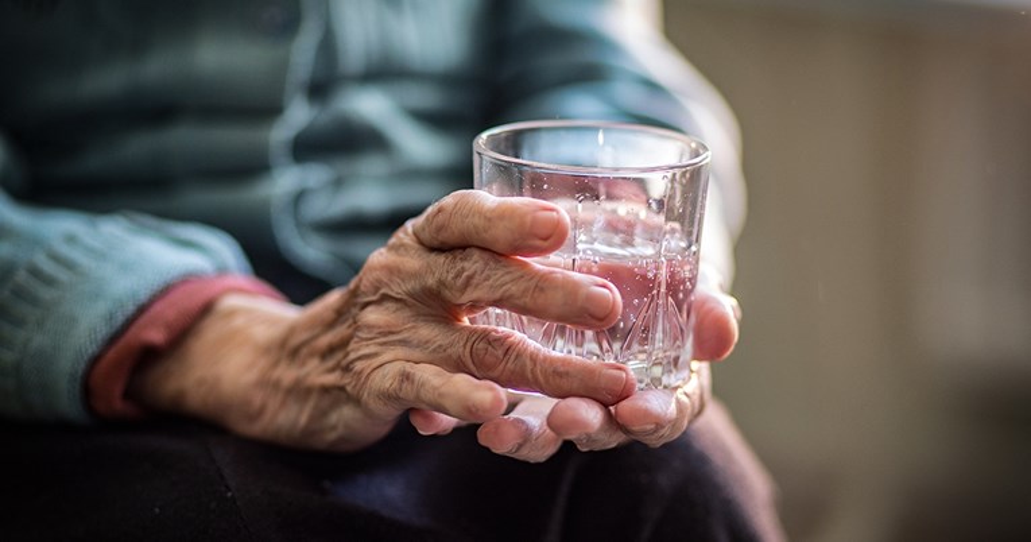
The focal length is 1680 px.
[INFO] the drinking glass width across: 9 centimetres
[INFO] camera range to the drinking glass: 57 centimetres
